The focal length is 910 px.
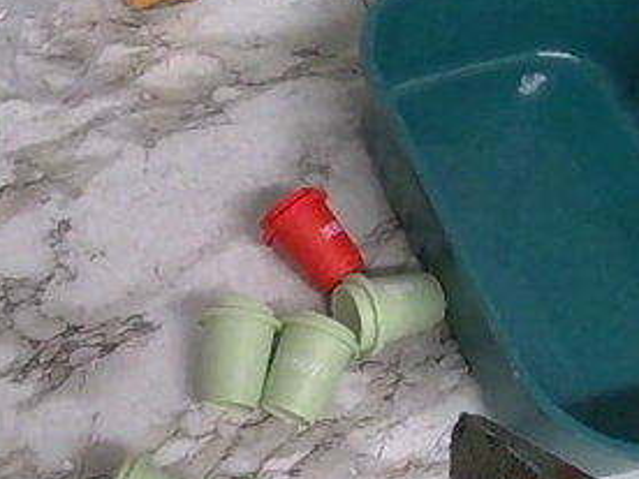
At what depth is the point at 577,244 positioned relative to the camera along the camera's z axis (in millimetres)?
450

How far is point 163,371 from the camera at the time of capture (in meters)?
0.391

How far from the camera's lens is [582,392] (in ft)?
1.339

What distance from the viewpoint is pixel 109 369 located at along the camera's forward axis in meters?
0.388

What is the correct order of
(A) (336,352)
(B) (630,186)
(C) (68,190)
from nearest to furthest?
(A) (336,352) < (C) (68,190) < (B) (630,186)

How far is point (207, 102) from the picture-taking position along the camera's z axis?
47.1cm

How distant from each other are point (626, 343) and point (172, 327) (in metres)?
0.204

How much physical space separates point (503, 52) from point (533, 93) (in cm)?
2.7

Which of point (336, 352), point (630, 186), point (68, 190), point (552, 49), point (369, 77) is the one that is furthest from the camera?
point (552, 49)

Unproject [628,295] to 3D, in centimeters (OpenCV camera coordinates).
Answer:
(14.1, 2.7, 43.8)

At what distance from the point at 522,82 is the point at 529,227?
0.293 ft

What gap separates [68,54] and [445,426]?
10.64 inches

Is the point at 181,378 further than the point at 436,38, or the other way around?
the point at 436,38

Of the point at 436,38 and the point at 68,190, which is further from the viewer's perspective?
the point at 436,38

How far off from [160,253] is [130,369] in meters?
0.060

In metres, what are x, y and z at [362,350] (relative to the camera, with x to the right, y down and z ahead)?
(0.018, 0.048, 0.391)

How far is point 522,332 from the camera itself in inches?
16.53

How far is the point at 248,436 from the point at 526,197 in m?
0.183

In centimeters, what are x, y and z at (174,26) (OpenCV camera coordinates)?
(-7.9, -11.4, 49.5)

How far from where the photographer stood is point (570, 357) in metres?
0.417

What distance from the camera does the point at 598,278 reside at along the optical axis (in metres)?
0.441

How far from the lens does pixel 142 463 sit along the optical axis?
1.111ft
